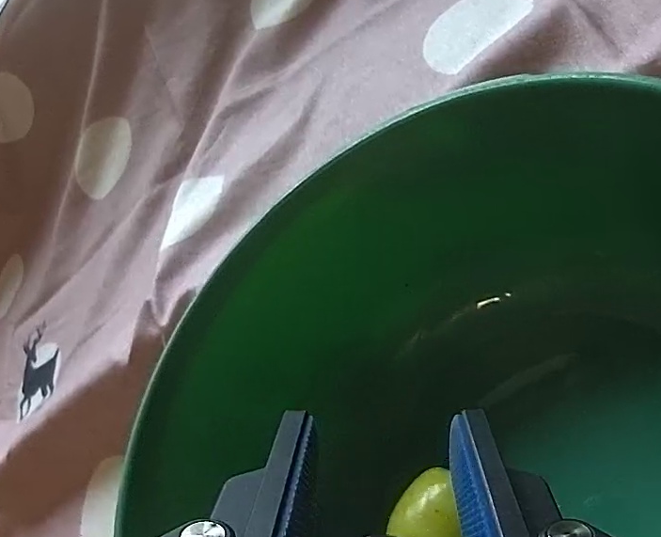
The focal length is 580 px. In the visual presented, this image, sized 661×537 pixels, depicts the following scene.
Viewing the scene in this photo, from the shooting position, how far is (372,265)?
0.185 m

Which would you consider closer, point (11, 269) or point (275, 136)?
point (275, 136)

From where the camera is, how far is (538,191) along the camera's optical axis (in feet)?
0.520

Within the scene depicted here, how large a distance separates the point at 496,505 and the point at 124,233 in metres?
0.371

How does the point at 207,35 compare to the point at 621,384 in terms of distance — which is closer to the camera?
the point at 621,384

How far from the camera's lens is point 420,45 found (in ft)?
1.012

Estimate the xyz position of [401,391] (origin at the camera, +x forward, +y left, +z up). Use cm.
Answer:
(18.9, -2.3, -4.1)

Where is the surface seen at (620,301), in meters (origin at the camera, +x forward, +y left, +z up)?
(0.156, -0.085, -0.010)

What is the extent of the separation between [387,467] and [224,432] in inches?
2.14

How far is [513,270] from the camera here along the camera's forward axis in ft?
0.580

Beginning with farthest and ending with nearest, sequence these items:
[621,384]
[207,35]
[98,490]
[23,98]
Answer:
1. [23,98]
2. [207,35]
3. [98,490]
4. [621,384]

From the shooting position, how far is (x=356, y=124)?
306 millimetres

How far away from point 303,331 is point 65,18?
44.6cm

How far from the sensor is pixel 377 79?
0.316m

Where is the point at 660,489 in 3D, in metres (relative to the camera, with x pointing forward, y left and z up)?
(0.134, -0.091, -0.062)

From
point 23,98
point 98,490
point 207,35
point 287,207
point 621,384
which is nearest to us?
point 621,384

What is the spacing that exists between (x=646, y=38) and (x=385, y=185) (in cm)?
15.3

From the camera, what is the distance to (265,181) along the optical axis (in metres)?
0.319

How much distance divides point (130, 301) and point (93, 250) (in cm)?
9.6

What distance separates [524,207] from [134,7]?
0.418 metres

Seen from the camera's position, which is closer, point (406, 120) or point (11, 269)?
point (406, 120)

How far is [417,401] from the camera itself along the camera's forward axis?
0.187 metres

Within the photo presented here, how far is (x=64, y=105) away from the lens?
48.8 centimetres
